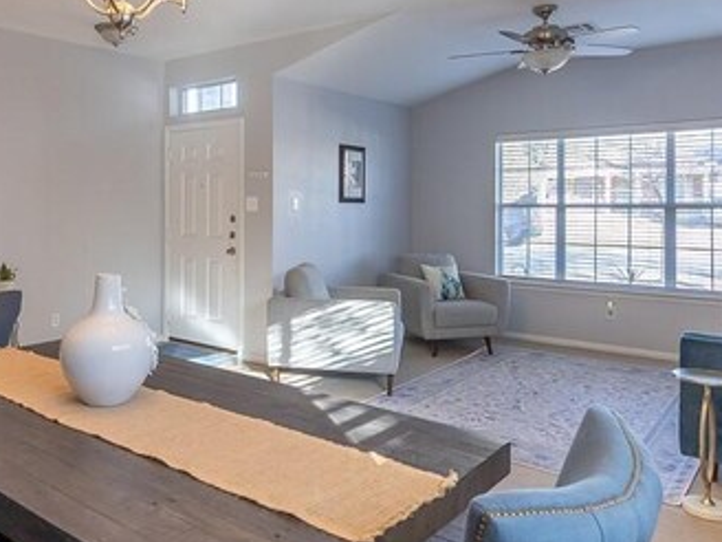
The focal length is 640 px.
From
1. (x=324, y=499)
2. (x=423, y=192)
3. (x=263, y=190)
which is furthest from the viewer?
(x=423, y=192)

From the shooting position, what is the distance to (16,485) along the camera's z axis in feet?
3.85

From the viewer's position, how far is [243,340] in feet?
16.6

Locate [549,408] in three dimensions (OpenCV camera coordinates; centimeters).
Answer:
(111, 83, 435)

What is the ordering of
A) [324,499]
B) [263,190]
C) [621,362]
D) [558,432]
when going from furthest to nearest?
[621,362] > [263,190] > [558,432] > [324,499]

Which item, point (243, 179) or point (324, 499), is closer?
point (324, 499)

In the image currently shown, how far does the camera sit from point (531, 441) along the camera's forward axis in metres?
3.73

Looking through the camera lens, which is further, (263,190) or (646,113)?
(646,113)

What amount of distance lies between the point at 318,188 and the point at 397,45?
1.31 meters

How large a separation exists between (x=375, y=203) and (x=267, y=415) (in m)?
4.76

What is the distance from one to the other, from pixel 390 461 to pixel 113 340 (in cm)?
74

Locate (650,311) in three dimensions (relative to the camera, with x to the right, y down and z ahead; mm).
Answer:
(2362, 305, 6027)

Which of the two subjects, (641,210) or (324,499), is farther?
(641,210)

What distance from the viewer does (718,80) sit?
221 inches

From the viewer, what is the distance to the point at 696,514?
122 inches

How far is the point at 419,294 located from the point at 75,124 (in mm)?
3162

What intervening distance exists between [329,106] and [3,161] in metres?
2.73

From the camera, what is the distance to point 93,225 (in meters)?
4.86

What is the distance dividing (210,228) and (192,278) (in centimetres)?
50

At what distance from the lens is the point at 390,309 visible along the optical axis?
447cm

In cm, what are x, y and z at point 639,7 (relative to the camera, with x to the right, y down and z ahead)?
(181, -178, 455)

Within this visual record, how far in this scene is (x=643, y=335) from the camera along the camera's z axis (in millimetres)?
6053

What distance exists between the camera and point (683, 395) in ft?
11.3
